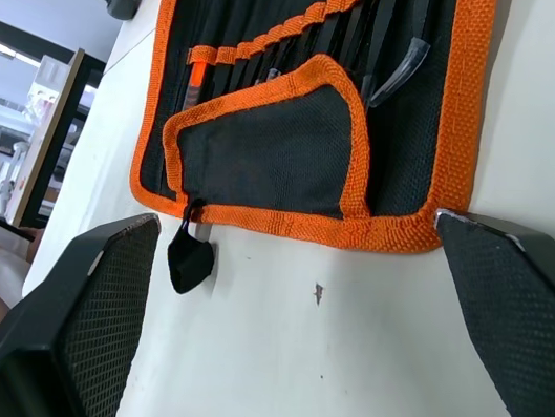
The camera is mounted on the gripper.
Distance of the surface at (98, 250) relative to the surface at (533, 41)?
A) 107 millimeters
B) 213 millimeters
Answer: A
From the camera, how far is the surface at (205, 20)?
A) 507 millimeters
B) 231 millimeters
Answer: B
How far into the scene is the surface at (533, 41), counting from the camera?
A) 65 millimeters
B) 99 millimeters
Answer: B
Tell me which of the surface at (98, 250) and the surface at (417, 317) is more distant from the lens.
A) the surface at (98, 250)
B) the surface at (417, 317)
Answer: B
How far is the surface at (188, 222) from me, looking through this camera?
A) 196 millimeters
B) 106 millimeters
C) 673 millimeters
D) 363 millimeters
Answer: A
distance the surface at (417, 317) and the surface at (188, 222)
A) 185 millimeters
B) 277 millimeters
C) 123 millimeters
D) 82 millimeters
Answer: C
